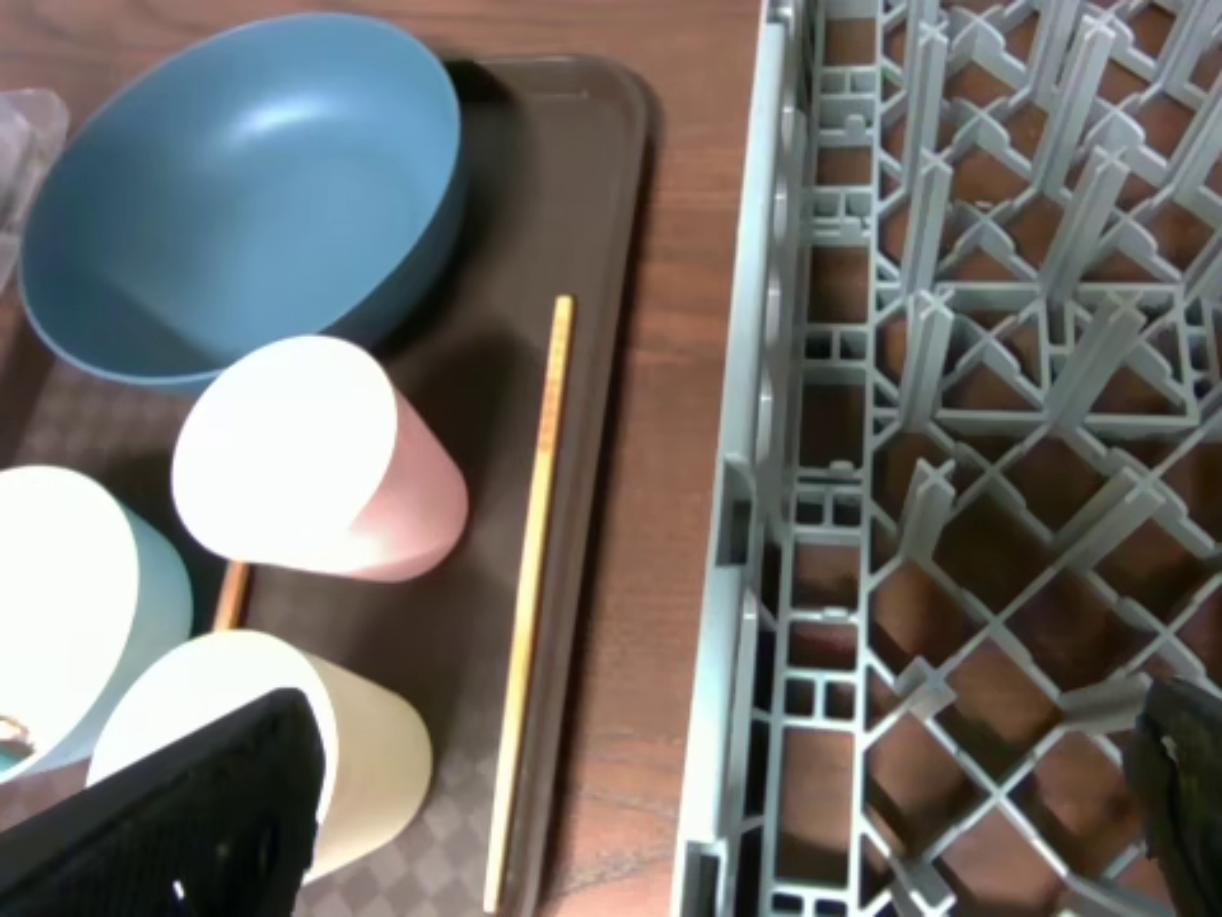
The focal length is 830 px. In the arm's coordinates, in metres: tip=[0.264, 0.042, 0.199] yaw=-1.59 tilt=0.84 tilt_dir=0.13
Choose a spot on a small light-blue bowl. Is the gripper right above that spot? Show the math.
Small light-blue bowl: pixel (245, 220)
Going straight down, the gripper lands at: (804, 787)
Offset right in the picture ≈ -0.266 m
Offset up in the picture ≈ 0.256 m
Picture right, in the arm's axes = (cos(yaw), sin(yaw)) = (cos(-1.59), sin(-1.59)) = (-0.019, -1.000)
Picture up, in the arm's axes = (-sin(yaw), cos(yaw)) = (1.000, -0.019)
Move = offset right × picture right + offset up × picture up = -0.266 × (-0.019, -1.000) + 0.256 × (1.000, -0.019) = (0.261, 0.261) m
Target = tip + move = (0.264, 0.042) + (0.261, 0.261) = (0.525, 0.303) m
Distance to move = √(0.261² + 0.261²) = 0.369 m
Lined up (within 0.02 m)? 0.369 ≥ 0.02, so no
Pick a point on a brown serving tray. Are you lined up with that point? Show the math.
Brown serving tray: pixel (556, 110)
Going straight down, the gripper lands at: (804, 787)
Offset right in the picture ≈ -0.112 m
Offset up in the picture ≈ 0.310 m
Picture right, in the arm's axes = (cos(yaw), sin(yaw)) = (cos(-1.59), sin(-1.59)) = (-0.019, -1.000)
Picture up, in the arm's axes = (-sin(yaw), cos(yaw)) = (1.000, -0.019)
Move = offset right × picture right + offset up × picture up = -0.112 × (-0.019, -1.000) + 0.310 × (1.000, -0.019) = (0.312, 0.106) m
Target = tip + move = (0.264, 0.042) + (0.312, 0.106) = (0.576, 0.148) m
Distance to move = √(0.312² + 0.106²) = 0.330 m
Lined up (within 0.02 m)? 0.330 ≥ 0.02, so no
